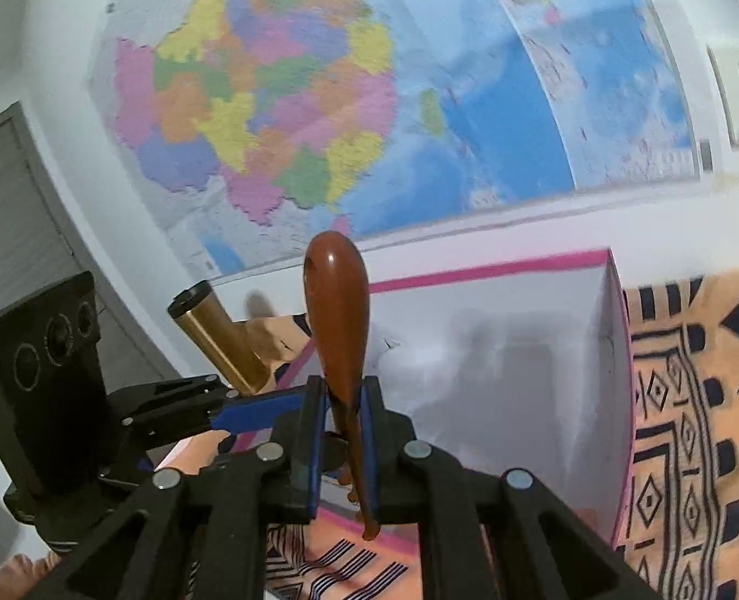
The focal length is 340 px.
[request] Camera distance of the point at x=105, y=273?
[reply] Looking through the camera, the point at x=105, y=273 is about 1097 millimeters away.
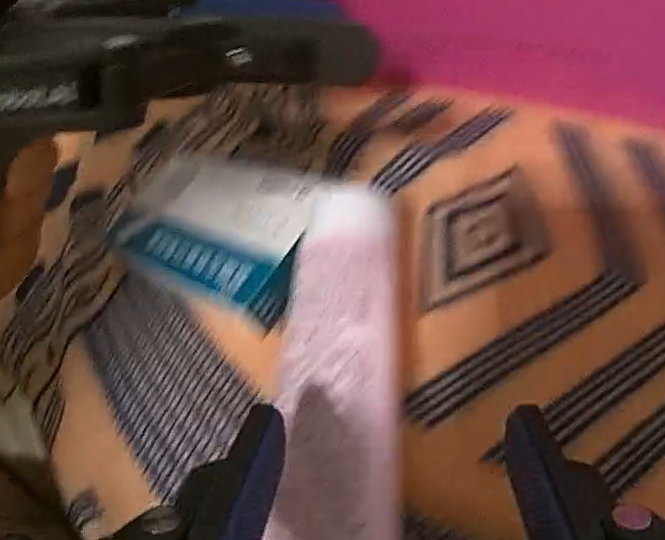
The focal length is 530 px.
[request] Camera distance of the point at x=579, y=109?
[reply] Looking through the camera, the point at x=579, y=109 is about 202 millimeters away.
